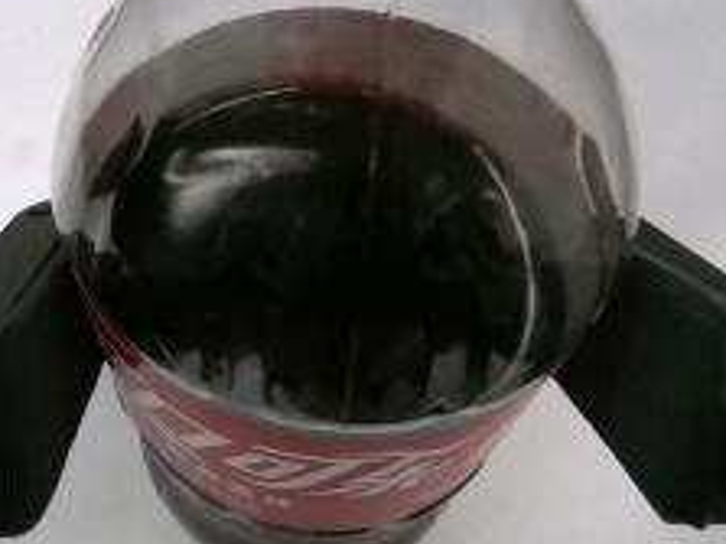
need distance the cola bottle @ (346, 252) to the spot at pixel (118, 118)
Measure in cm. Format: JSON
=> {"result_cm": 2.8}
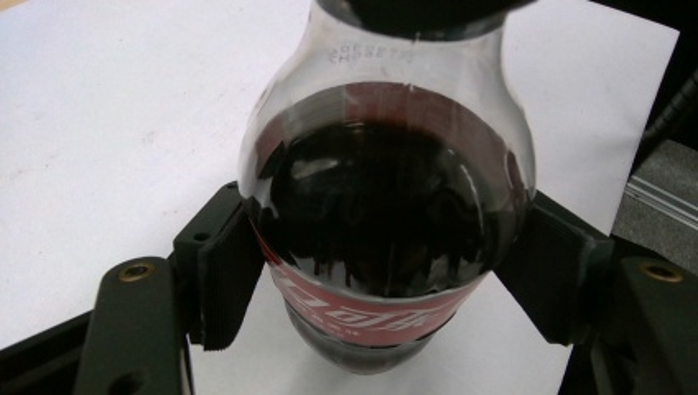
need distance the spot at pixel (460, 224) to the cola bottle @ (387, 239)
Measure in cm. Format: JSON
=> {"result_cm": 1.4}
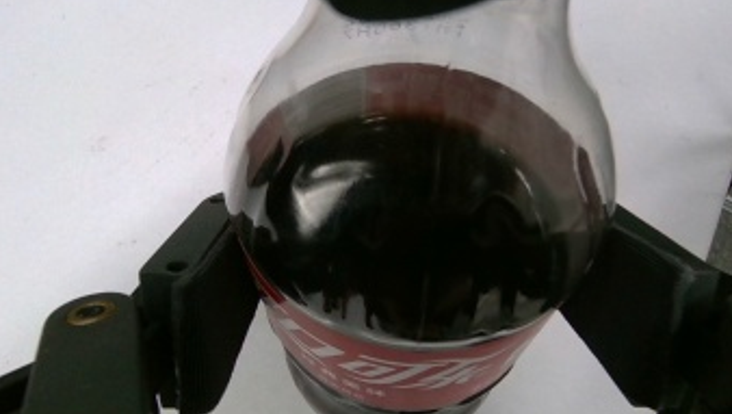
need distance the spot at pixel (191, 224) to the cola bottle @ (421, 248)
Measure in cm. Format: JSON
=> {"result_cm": 4.8}
